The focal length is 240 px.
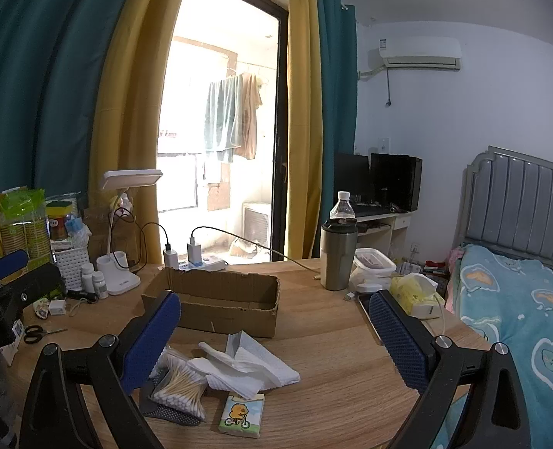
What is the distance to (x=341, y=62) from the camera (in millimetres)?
1472

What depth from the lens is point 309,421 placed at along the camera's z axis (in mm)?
223

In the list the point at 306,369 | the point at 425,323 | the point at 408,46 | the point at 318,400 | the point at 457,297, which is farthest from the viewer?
the point at 408,46

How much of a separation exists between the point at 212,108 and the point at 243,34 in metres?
1.108

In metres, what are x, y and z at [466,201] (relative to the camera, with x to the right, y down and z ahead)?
(1.646, -0.199, 1.564)

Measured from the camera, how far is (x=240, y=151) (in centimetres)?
181.4

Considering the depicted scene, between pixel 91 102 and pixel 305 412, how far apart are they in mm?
978

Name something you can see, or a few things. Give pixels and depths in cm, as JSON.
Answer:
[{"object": "small tissue pack", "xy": [242, 414], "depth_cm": 21.4}]

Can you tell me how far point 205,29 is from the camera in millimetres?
1796

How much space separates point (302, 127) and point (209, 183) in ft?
5.066

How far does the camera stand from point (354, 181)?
179.7 centimetres

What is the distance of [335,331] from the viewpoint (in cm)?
41.0

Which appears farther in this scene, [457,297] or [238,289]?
[457,297]

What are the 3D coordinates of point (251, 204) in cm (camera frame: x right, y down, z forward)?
(-26.0, -21.4, 248.2)

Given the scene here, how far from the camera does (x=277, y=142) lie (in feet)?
4.544

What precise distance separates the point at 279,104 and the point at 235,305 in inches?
48.57

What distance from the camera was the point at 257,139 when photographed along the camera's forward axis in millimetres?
1788

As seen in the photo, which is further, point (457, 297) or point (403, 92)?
point (403, 92)
